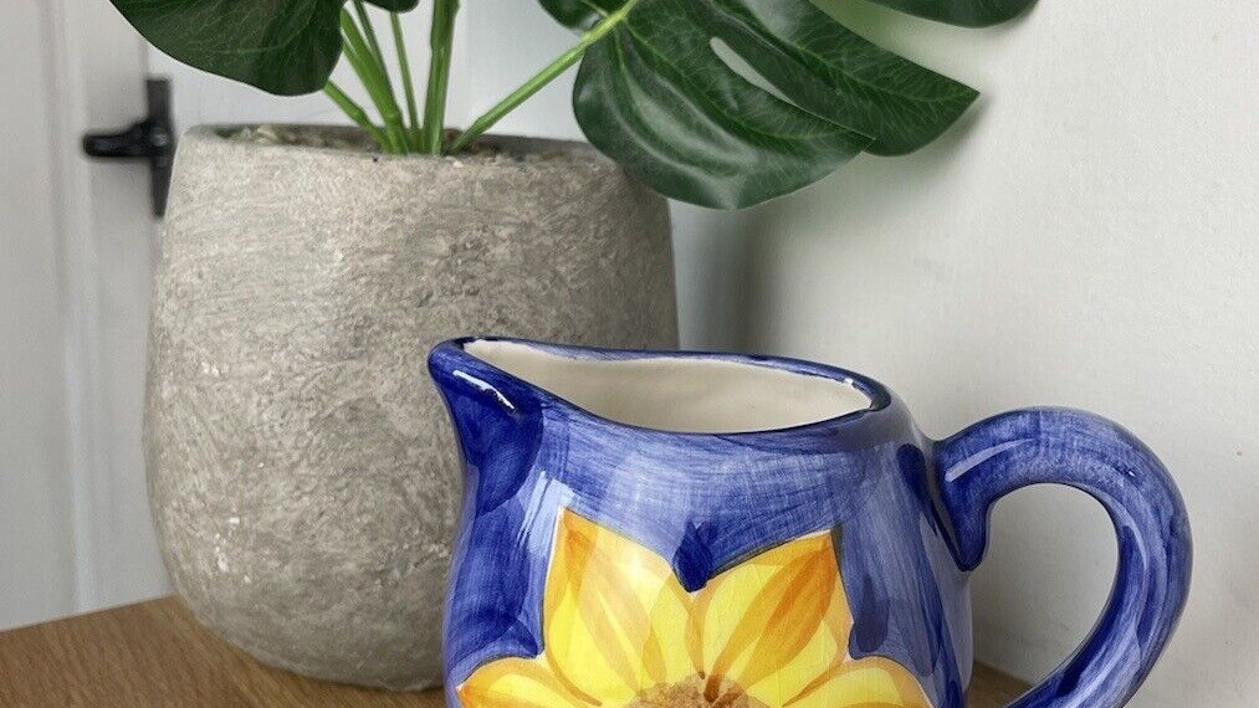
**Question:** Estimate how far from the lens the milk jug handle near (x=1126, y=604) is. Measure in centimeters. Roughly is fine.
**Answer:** About 49 centimeters.

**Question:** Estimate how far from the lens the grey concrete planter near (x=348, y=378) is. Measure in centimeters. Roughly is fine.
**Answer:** About 58 centimeters.

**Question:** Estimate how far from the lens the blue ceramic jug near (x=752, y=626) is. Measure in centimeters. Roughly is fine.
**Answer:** About 46 centimeters.

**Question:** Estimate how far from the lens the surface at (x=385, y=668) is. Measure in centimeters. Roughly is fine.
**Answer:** About 61 centimeters.

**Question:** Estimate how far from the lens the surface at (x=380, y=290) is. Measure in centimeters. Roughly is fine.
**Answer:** About 57 centimeters.

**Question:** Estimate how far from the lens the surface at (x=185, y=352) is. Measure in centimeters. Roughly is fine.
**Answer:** About 60 centimeters.

